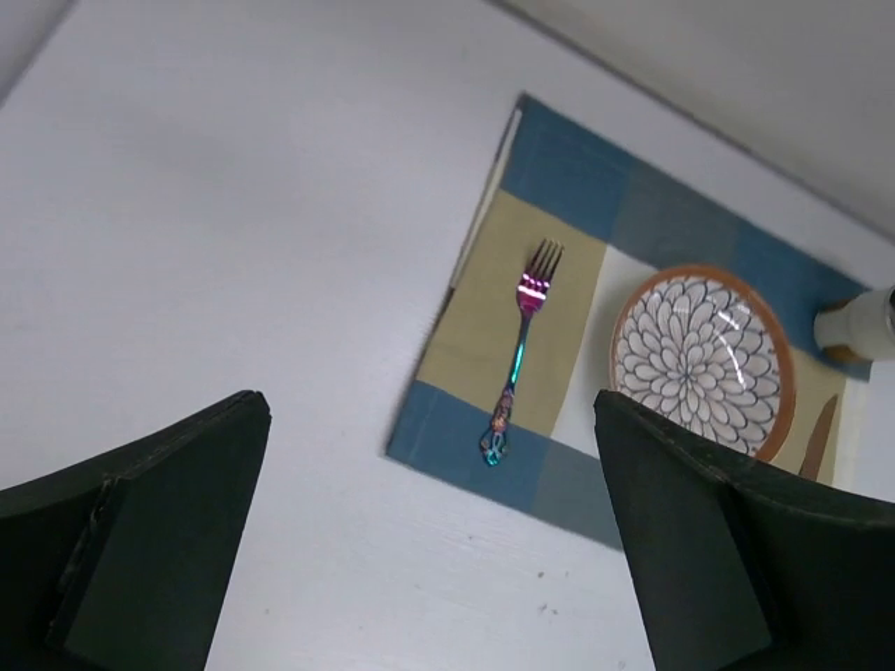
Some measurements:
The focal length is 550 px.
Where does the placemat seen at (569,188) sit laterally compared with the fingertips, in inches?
4.8 in to the right
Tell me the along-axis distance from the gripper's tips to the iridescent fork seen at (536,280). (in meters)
0.274 m
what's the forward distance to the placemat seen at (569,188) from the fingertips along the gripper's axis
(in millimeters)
364 mm
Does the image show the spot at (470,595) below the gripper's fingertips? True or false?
True
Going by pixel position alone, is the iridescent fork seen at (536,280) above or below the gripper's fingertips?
Above
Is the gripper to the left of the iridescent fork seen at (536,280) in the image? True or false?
True
